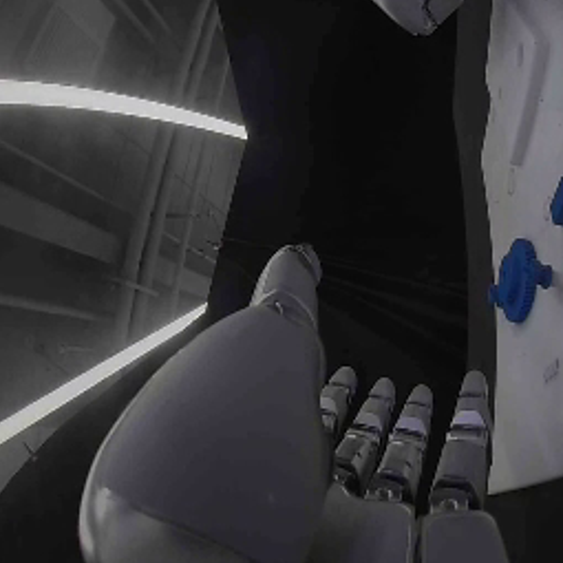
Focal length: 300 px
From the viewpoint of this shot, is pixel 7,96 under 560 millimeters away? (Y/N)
N
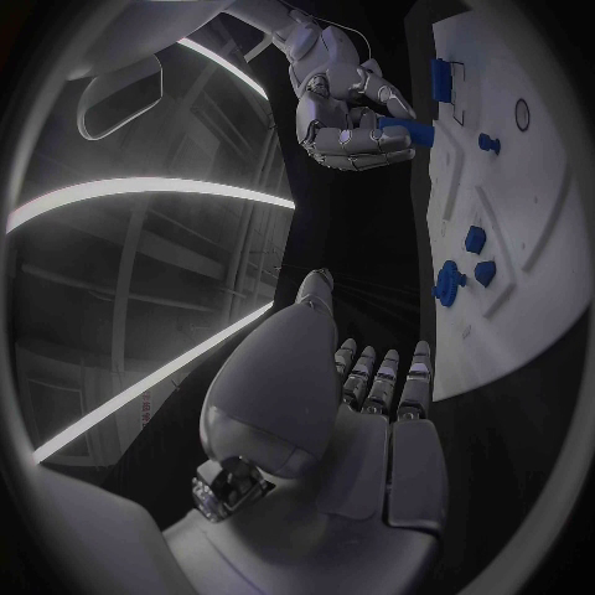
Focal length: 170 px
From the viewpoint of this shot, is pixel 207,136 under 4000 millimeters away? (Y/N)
Y
